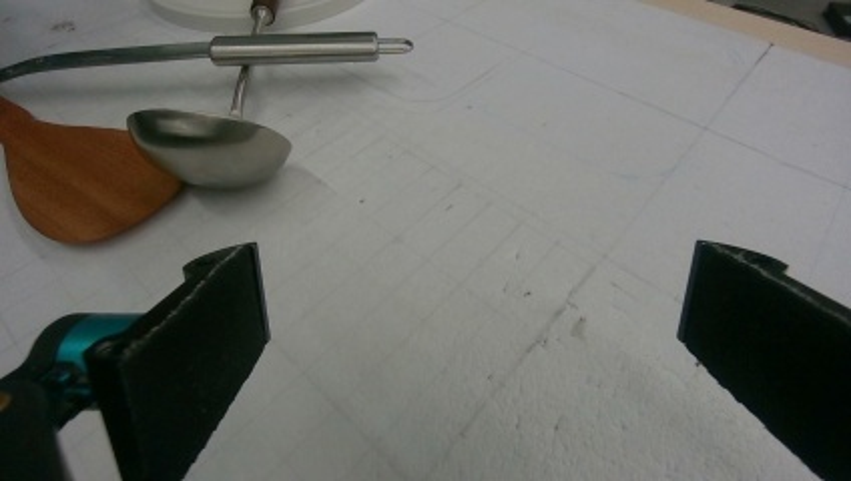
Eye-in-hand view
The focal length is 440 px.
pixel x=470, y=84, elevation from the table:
0mm
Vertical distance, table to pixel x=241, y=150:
39mm
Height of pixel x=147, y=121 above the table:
52mm
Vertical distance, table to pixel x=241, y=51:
26mm
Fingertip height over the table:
71mm
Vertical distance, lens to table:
164mm
